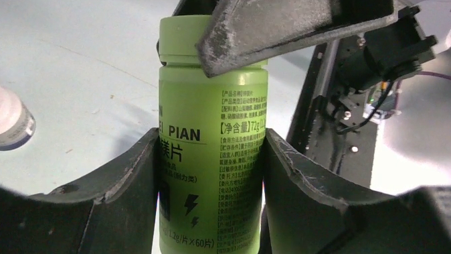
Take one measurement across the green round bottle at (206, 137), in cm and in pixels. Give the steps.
Real size ~ 4.5 cm
Opposite edges: (160, 137), (264, 137)
Size in the image = 264 - 160 = 104 px
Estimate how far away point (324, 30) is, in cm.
11.4
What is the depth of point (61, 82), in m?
0.349
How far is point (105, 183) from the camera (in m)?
0.079
